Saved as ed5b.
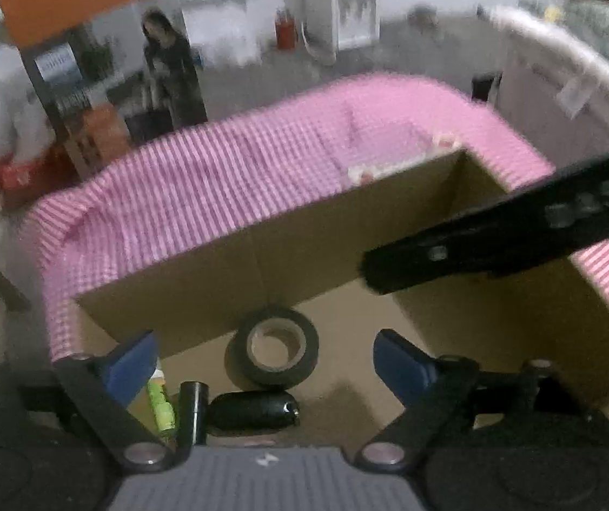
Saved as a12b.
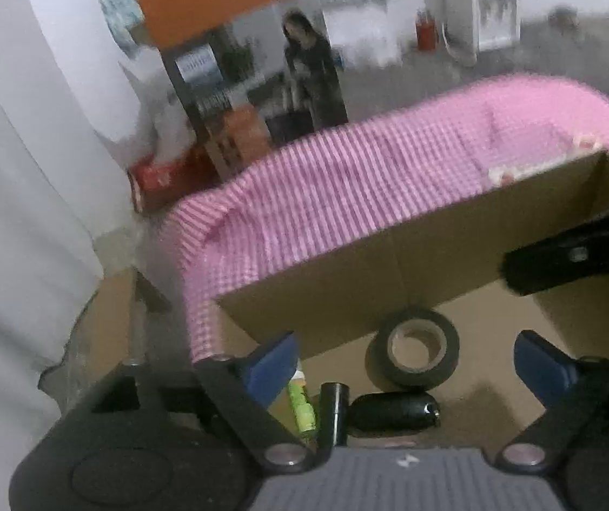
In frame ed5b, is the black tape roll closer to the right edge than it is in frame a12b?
no

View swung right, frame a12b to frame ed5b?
yes

